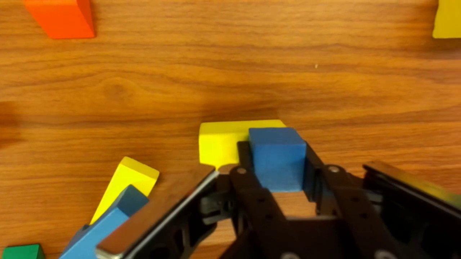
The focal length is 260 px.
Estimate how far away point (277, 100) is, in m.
0.192
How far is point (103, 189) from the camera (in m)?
0.208
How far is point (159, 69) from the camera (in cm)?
18.1
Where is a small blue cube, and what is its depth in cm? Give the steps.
Position in the image: (278, 162)
Edges: (277, 127), (277, 192)
Size in pixels = 192 - 127 = 65 px
True size ≈ 3.8 cm
Distance = focal length · true size / size in pixels = 260 · 3.8 / 65 = 15.2 cm
